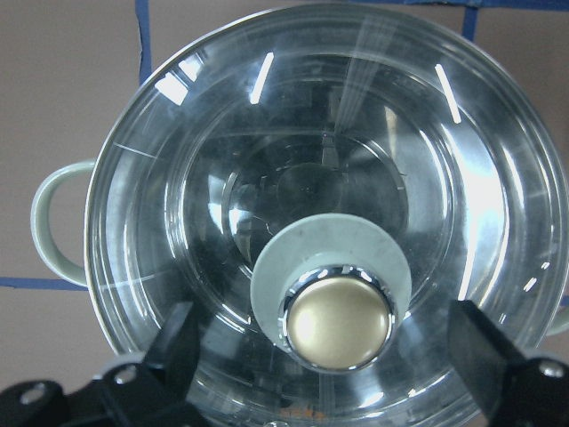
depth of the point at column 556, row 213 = 0.198 m.
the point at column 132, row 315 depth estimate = 0.226 m.
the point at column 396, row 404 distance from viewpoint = 0.238 m.
